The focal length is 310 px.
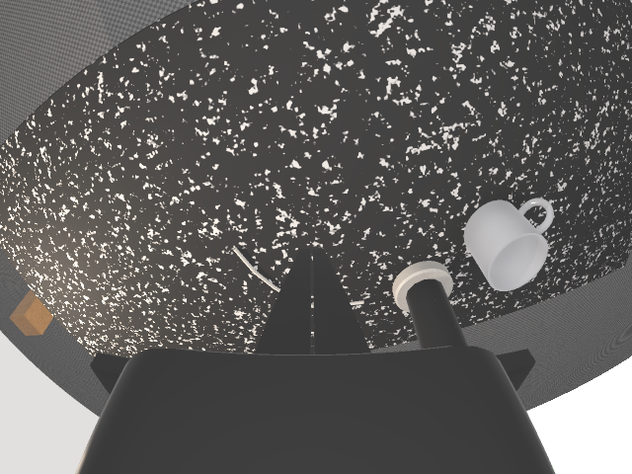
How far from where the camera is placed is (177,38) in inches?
9.58

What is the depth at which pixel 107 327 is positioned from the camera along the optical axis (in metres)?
0.506

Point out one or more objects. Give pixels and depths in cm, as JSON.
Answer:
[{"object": "mug", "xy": [500, 231], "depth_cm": 31.1}]

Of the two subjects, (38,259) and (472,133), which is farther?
(38,259)

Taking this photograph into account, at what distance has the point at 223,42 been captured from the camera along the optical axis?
0.251 m

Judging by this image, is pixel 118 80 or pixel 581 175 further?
pixel 581 175

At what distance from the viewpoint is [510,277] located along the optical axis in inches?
13.75

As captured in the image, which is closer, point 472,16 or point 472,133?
point 472,16

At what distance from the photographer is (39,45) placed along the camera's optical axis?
0.846 m

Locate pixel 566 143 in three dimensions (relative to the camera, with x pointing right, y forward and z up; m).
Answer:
(0.337, 0.300, 0.125)

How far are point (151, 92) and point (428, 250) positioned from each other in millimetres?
395

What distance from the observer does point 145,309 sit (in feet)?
1.533

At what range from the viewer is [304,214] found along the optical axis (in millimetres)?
365

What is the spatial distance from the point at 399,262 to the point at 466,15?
320 millimetres

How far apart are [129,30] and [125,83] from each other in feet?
3.628

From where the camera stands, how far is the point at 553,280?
441 mm

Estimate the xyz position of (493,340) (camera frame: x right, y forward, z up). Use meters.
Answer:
(1.430, 2.079, -0.833)

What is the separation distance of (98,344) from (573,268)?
1006 millimetres
